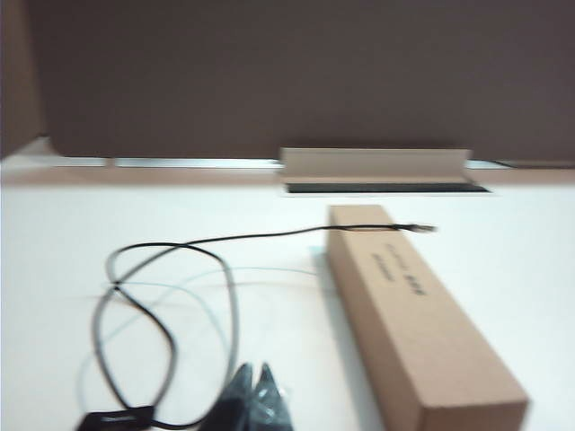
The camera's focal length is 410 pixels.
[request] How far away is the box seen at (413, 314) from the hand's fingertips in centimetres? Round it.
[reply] approx 23 centimeters
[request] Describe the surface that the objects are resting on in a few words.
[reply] A glossy white tabletop
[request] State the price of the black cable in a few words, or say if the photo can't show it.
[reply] Can't tell from the photo
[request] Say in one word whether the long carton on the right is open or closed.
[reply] Closed
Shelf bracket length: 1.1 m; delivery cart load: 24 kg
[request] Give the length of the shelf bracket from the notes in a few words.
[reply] 1.1 m
